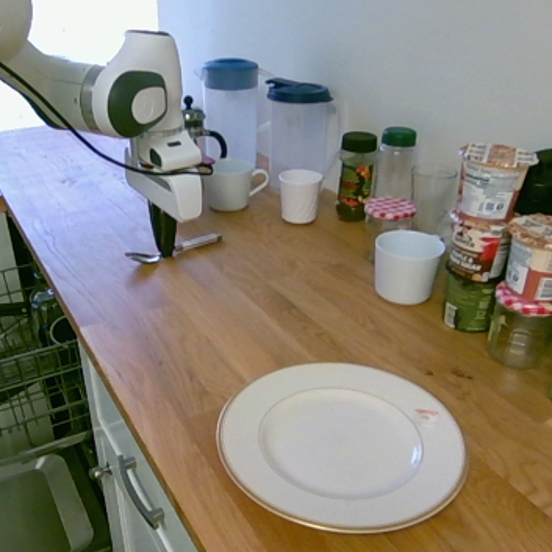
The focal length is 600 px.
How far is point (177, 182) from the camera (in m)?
0.874
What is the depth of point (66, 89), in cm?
79.5
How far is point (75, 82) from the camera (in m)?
0.788
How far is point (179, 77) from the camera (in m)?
0.859
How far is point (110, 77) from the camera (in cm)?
76.8
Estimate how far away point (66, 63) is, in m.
0.810
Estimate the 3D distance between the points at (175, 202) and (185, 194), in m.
0.018
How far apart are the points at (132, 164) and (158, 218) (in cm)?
9.7
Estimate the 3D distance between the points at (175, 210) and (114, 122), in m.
0.163
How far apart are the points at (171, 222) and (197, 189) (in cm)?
10.0
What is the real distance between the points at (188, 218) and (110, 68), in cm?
23.0
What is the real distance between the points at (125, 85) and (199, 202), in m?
0.199
